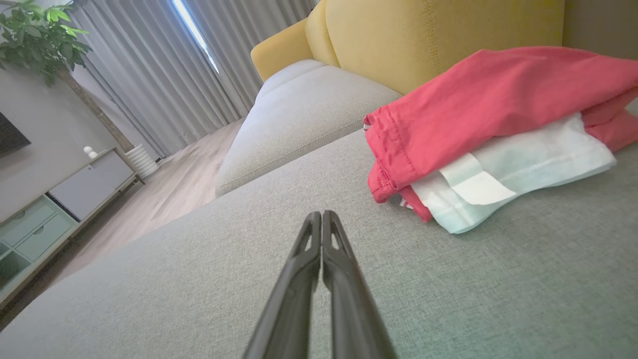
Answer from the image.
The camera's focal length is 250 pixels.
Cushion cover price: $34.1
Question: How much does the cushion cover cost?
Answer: The cushion cover costs $34.1.

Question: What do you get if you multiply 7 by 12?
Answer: Multiplying 7 by 12 gives 84.

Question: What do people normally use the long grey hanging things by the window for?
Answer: Blocking light and giving privacy.

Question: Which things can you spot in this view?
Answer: I can see a sofa, red and white fabric, a gripper, curtains, a potted plant and a low cabinet.

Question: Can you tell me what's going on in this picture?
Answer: A gripper is held over a grey sofa seat where some folded red and white fabric lies, with a living room in the background.

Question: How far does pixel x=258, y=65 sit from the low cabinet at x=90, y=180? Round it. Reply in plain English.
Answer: The direct distance between the low cabinet at x=90, y=180 and pixel x=258, y=65 works out to 1.9 m.

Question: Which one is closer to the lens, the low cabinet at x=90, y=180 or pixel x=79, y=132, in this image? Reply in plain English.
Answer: The low cabinet at x=90, y=180 and pixel x=79, y=132 differ in depth, and the closer of them is the low cabinet at x=90, y=180.

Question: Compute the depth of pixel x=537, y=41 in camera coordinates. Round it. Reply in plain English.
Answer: The photo places pixel x=537, y=41 at a depth of 0.5 m.

